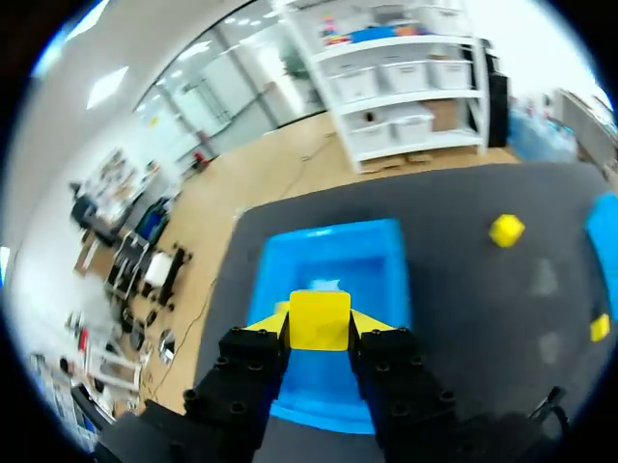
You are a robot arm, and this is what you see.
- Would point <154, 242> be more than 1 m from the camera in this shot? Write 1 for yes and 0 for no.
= 1
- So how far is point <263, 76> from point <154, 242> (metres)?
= 3.17
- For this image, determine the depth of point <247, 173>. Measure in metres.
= 2.34
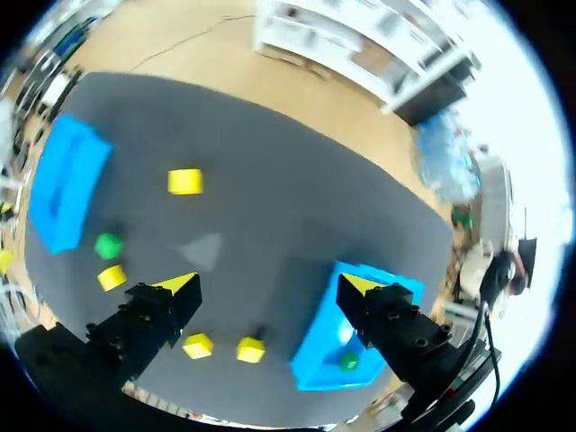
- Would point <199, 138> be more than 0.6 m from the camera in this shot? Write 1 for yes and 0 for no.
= 0
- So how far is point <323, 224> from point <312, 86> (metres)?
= 1.25
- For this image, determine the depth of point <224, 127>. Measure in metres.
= 0.27
